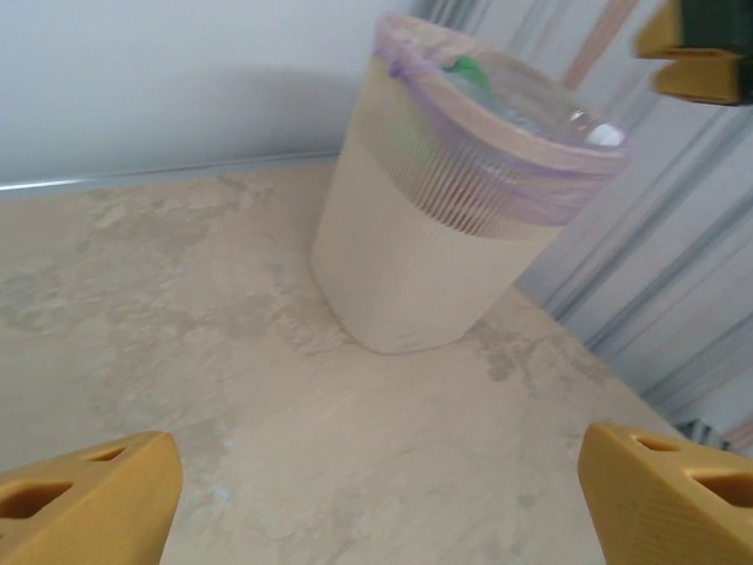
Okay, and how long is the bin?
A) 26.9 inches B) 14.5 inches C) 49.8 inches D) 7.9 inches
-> B
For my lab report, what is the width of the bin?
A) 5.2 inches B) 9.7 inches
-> B
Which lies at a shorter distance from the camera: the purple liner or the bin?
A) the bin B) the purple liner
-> B
